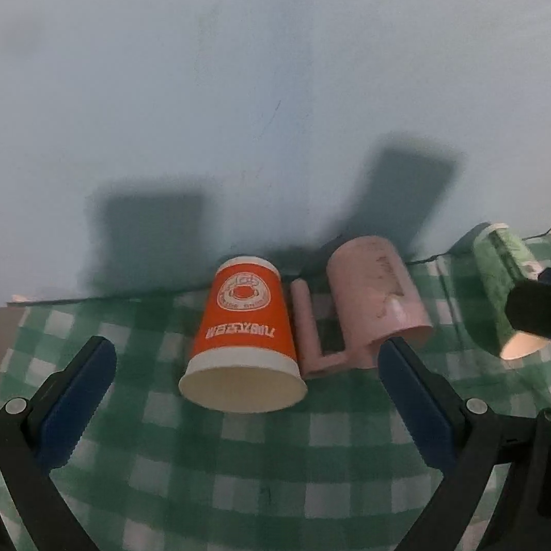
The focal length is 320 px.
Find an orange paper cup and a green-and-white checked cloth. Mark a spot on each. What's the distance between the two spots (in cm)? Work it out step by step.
Orange paper cup: at (242, 367), depth ≈ 18.6 cm
Green-and-white checked cloth: at (326, 481), depth ≈ 19.0 cm
Difference in the image plane ≈ 12.5 cm
Depth difference = 19.0 - 18.6 = 0.4 cm
Straight-line distance = sqrt(difference in the image plane^2 + depth difference^2) = sqrt(12.5^2 + 0.4^2) = 12.5 cm
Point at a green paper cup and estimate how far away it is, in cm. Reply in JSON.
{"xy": [504, 257], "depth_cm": 24.3}
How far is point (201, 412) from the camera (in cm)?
23.8
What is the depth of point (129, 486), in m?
0.191
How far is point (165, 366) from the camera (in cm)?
26.8
